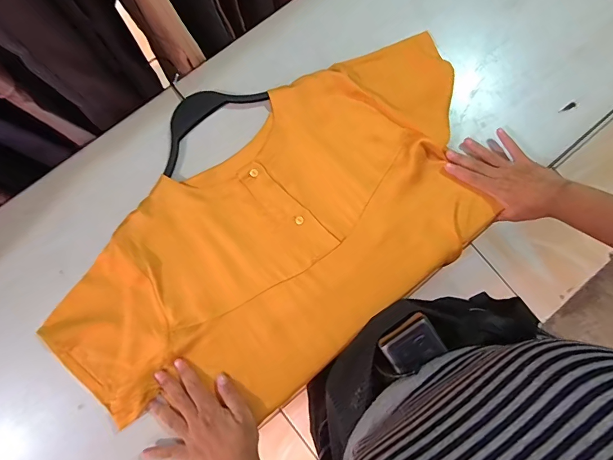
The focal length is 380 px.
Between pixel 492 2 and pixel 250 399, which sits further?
pixel 492 2

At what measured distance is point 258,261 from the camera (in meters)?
0.536

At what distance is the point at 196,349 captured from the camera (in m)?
0.521

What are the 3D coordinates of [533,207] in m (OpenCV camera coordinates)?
(0.302, -0.031, 0.503)

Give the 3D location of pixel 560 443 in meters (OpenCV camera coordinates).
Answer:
(0.147, 0.122, 0.229)

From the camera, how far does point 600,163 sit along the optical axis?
1.350m

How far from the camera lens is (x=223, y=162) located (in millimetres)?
549

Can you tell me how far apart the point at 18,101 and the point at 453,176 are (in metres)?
0.559

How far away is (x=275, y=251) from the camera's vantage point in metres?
0.536

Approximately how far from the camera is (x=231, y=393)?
20.00 inches

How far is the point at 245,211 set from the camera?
54.5cm

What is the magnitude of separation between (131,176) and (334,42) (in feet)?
1.276

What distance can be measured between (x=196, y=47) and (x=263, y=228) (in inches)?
11.14

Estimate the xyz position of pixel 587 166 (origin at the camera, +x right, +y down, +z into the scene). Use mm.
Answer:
(1023, -234, 1359)

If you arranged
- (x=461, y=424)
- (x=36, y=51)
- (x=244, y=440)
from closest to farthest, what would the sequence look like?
(x=461, y=424) → (x=36, y=51) → (x=244, y=440)

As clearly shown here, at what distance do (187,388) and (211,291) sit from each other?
12.3 centimetres

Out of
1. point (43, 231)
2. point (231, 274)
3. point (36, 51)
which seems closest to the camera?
point (36, 51)

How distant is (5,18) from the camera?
35.7 centimetres

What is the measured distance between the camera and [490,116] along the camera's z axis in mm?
561

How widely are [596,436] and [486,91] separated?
19.11 inches

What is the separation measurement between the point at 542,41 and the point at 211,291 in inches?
24.71

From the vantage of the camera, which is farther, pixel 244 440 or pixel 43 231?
pixel 43 231

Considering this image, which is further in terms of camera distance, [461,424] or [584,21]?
[584,21]
